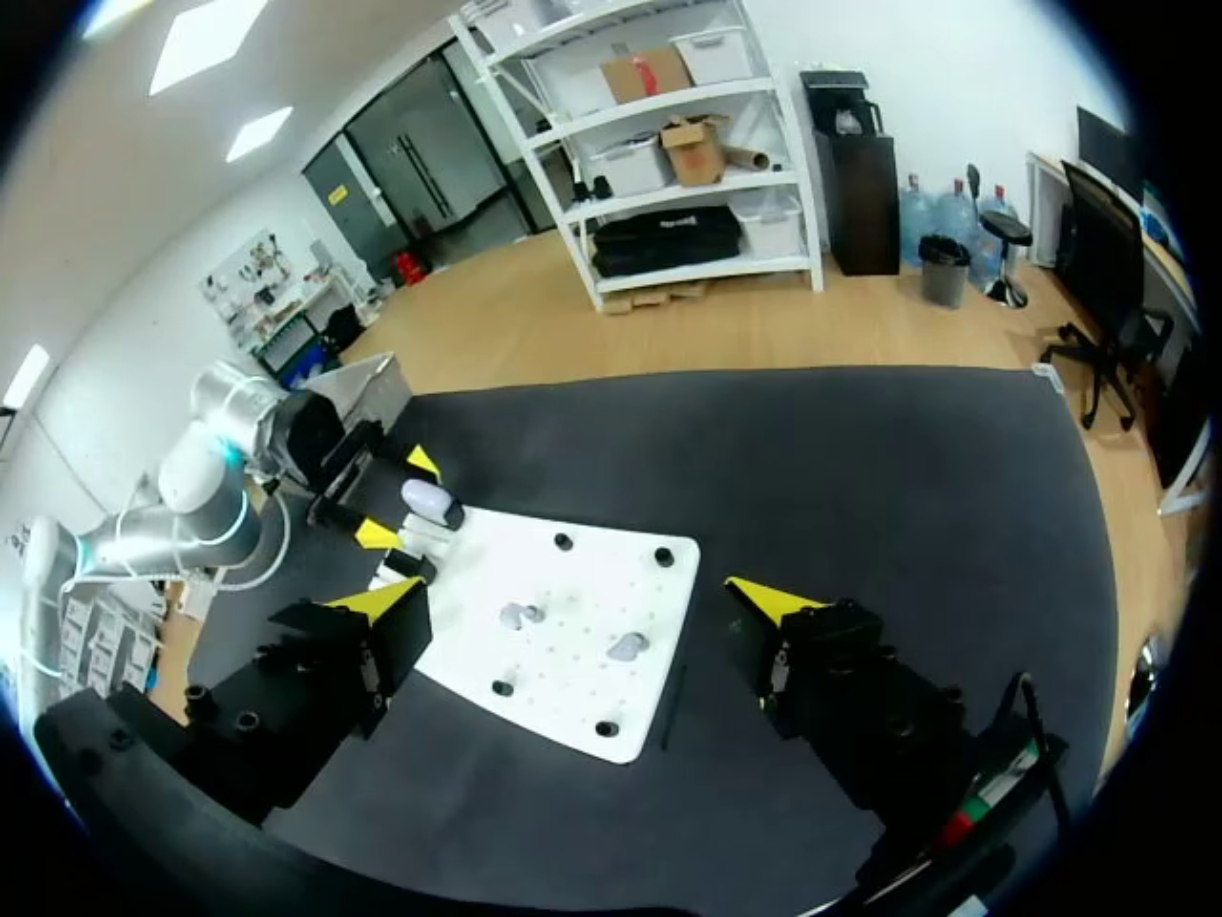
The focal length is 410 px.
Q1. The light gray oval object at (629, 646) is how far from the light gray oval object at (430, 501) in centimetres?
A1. I'd say 20.7 cm.

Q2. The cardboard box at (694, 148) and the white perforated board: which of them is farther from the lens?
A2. The cardboard box, it's more distant.

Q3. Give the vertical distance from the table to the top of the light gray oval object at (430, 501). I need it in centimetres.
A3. It reaches 5.7 cm.

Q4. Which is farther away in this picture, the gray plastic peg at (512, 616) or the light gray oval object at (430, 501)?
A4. That would be the light gray oval object.

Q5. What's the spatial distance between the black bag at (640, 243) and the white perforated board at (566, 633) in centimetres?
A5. I'd say 190.4 cm.

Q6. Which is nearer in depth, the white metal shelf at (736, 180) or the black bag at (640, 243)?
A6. The white metal shelf, it seems.

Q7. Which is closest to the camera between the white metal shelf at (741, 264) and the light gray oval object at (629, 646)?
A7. I'd say the light gray oval object.

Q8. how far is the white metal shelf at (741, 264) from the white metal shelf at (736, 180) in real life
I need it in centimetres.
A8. Just about 42.0 cm.

